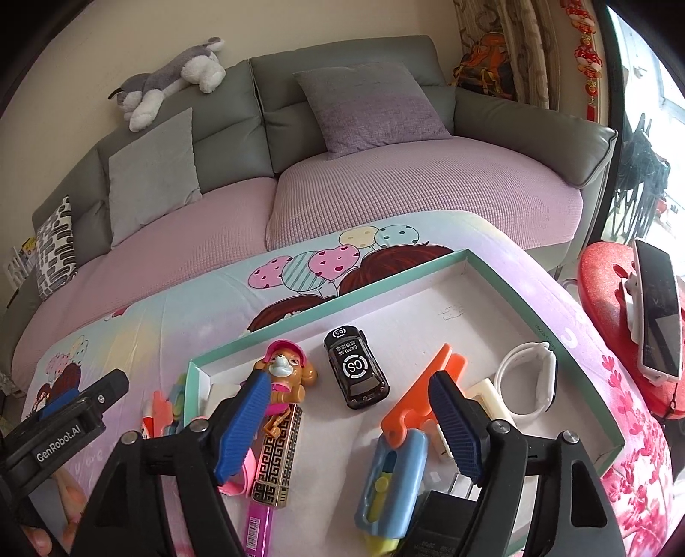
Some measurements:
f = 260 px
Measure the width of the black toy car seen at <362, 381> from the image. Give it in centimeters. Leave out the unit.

3.0

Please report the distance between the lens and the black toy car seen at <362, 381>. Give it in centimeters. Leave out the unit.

17.0

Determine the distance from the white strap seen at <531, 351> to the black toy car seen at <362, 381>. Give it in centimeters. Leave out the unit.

12.4

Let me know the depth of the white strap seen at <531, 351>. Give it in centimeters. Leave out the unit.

15.4

